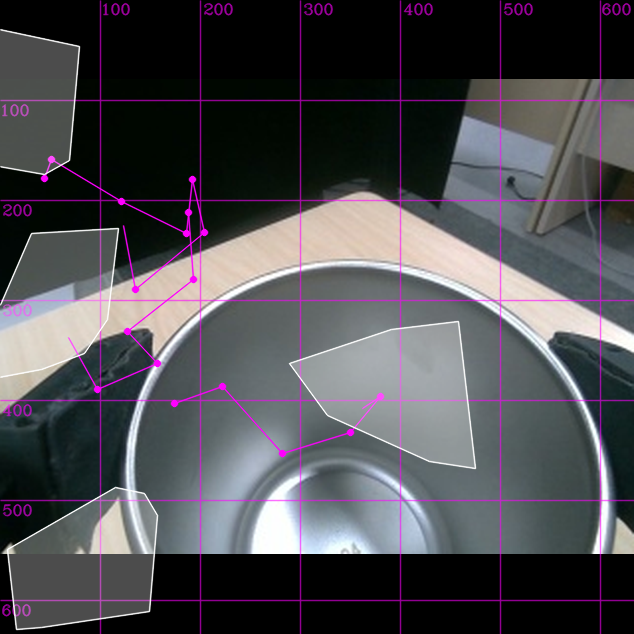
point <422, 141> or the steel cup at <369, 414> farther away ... Point <422, 141>
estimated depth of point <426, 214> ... 1.8 m
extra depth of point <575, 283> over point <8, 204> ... 0.8 m
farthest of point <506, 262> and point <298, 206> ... Point <506, 262>
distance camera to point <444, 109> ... 1.3 m
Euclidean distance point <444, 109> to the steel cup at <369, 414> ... 1.5 m
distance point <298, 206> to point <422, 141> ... 0.6 m
